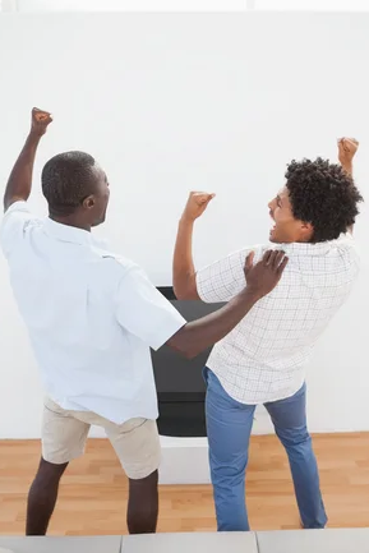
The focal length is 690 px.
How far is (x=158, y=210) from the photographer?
3.11 metres

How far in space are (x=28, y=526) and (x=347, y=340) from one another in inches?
69.0

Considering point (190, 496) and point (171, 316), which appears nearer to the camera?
point (171, 316)

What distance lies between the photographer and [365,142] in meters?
3.04

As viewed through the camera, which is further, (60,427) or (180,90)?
(180,90)

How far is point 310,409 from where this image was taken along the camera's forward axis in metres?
3.31

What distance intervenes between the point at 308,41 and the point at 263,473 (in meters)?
1.86

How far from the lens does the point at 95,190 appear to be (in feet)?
5.74

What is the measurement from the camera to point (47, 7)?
119 inches

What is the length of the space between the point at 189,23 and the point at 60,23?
0.53m

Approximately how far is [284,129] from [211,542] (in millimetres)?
1863

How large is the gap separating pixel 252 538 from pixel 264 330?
570mm

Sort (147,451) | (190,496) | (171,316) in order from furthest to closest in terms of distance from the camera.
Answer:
(190,496)
(147,451)
(171,316)

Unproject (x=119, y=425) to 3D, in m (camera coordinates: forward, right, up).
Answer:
(1.96, -0.19, -0.43)

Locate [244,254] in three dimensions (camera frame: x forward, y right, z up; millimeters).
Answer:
(1836, 160, 58)

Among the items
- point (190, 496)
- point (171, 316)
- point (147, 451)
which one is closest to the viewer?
point (171, 316)

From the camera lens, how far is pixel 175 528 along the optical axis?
2.59 metres

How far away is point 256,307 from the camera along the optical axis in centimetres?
180

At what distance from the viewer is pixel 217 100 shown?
9.86ft

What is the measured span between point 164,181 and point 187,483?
132cm

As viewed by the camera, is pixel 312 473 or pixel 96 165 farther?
pixel 312 473

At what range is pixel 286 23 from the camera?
9.58 feet

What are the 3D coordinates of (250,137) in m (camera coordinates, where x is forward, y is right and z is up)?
(3.04, 0.29, 0.61)
